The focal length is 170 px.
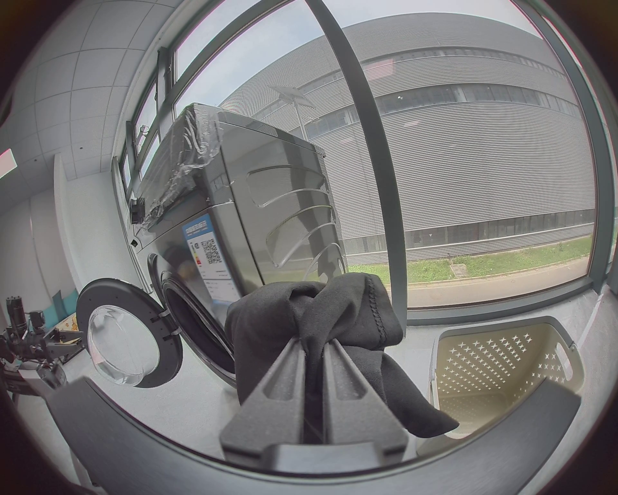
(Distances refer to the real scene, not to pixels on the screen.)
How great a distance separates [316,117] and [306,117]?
50 mm

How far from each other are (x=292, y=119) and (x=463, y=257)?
101.1 cm

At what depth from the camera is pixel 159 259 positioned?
28.4 cm

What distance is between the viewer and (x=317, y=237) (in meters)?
0.341

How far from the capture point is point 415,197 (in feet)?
1.949

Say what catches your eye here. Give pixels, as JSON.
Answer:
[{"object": "laundry basket", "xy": [502, 368]}]

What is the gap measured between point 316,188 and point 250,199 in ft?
0.696

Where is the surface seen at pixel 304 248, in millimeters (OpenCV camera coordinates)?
(-9, 2, 287)

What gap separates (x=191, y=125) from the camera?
4.87 inches

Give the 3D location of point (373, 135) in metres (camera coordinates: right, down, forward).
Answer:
(0.215, -0.376, 0.478)

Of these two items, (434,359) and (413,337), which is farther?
(413,337)

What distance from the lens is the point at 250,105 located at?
737mm

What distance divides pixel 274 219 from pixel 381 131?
50.6cm

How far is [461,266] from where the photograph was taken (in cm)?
59.0

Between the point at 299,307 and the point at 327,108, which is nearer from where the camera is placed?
the point at 299,307

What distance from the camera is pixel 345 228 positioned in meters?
0.761

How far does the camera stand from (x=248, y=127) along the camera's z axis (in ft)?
0.617

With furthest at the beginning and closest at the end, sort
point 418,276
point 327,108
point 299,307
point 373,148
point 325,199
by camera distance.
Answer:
point 418,276
point 327,108
point 373,148
point 325,199
point 299,307
